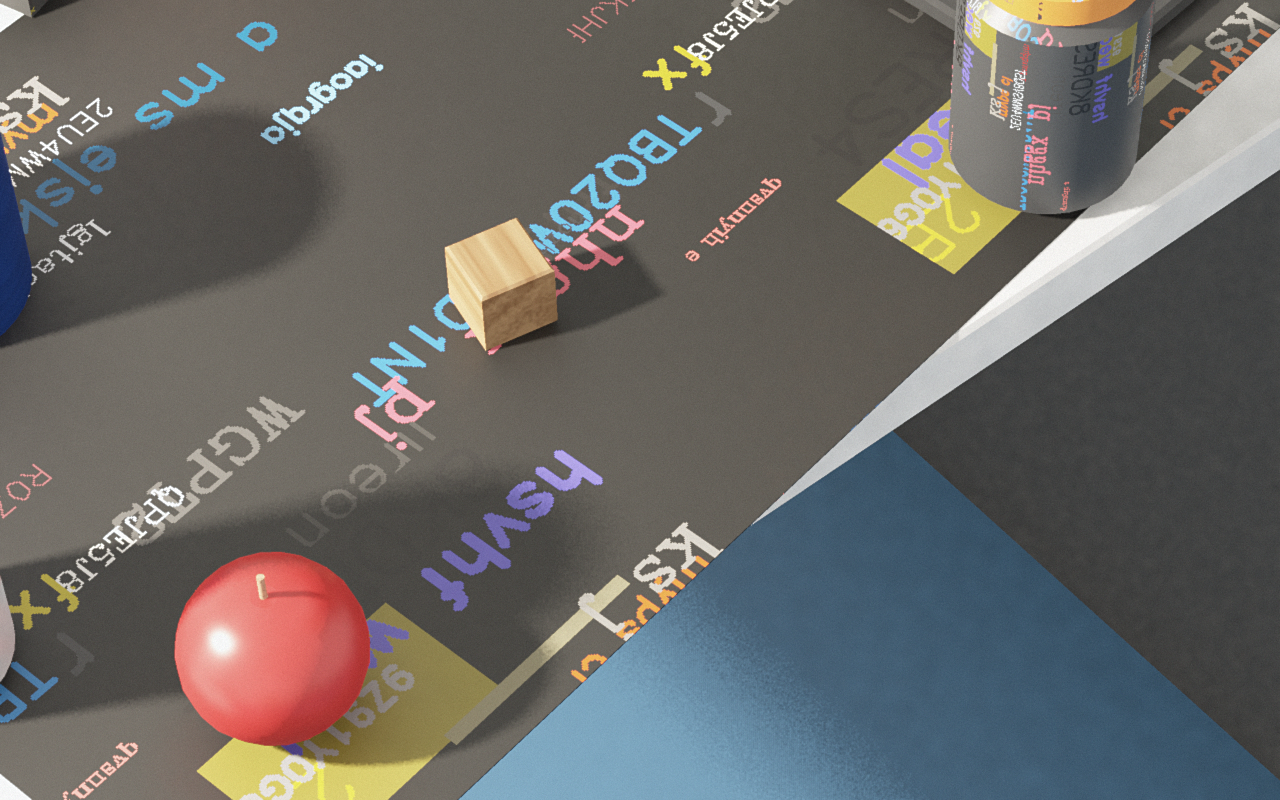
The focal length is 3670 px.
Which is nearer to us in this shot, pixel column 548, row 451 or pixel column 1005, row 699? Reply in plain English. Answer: That would be pixel column 548, row 451.
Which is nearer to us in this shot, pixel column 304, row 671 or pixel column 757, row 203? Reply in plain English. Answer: That would be pixel column 304, row 671.
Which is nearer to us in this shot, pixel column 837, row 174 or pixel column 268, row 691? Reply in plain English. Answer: That would be pixel column 268, row 691.
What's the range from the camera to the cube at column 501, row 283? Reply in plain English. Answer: About 1.24 m from the camera.
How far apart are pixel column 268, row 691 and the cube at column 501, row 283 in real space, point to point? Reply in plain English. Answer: Roughly 0.19 m in a straight line.
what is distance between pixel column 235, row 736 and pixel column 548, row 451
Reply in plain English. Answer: ~0.16 m
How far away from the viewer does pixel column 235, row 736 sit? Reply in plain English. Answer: Maybe 1.14 m.
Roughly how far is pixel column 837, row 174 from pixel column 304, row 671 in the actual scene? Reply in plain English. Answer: Roughly 0.30 m.
